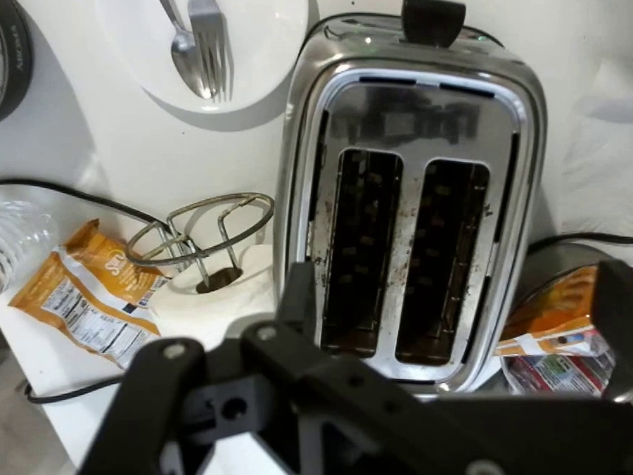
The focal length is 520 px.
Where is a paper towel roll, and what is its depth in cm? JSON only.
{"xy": [195, 315], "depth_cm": 41.3}
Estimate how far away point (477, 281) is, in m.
0.312
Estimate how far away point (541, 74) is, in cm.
43.6
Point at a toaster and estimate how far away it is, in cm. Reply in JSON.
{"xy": [417, 113], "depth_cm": 27.3}
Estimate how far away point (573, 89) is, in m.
0.439
